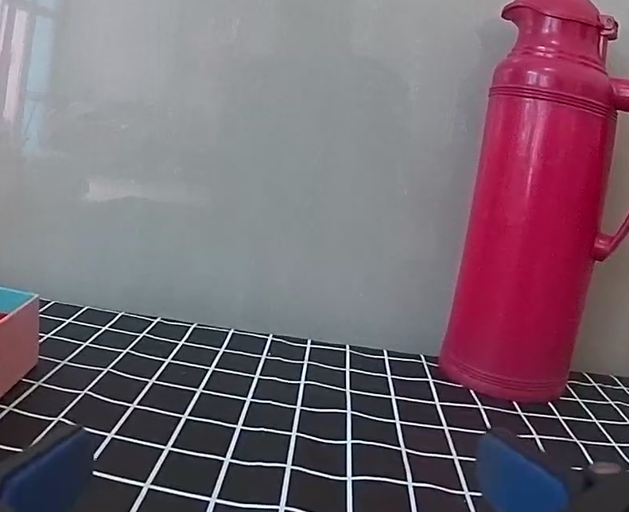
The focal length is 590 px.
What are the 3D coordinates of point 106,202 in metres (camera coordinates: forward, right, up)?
(0.627, -0.229, 0.061)

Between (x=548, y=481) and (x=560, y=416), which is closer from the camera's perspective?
(x=548, y=481)

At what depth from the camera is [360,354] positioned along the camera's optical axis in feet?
1.917

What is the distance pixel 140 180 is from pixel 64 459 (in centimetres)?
54.6

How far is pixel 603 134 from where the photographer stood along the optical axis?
1.603 feet

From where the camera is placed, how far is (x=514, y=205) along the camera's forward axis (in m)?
0.515

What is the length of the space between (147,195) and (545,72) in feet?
1.391

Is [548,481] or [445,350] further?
[445,350]

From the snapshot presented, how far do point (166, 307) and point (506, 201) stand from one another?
1.233ft

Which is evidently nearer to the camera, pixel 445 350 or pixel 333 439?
pixel 333 439

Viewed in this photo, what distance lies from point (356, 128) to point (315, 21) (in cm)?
12.4

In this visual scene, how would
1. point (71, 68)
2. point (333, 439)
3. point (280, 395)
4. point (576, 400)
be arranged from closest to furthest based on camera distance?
point (333, 439) → point (280, 395) → point (576, 400) → point (71, 68)

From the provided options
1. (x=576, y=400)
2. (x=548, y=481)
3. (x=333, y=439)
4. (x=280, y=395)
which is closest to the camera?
(x=548, y=481)

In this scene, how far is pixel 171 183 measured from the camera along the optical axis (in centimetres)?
62.2

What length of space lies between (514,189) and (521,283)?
85 millimetres

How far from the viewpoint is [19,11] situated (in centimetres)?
59.2

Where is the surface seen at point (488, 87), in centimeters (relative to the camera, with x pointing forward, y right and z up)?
(59.8, 18.7, 18.1)

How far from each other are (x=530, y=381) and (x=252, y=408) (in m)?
0.262

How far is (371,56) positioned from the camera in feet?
1.958

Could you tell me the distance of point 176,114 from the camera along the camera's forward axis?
610 millimetres

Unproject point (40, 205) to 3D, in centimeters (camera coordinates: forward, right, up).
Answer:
(62.8, -31.4, 6.1)

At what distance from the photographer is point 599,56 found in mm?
488

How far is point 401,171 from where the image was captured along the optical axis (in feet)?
2.019
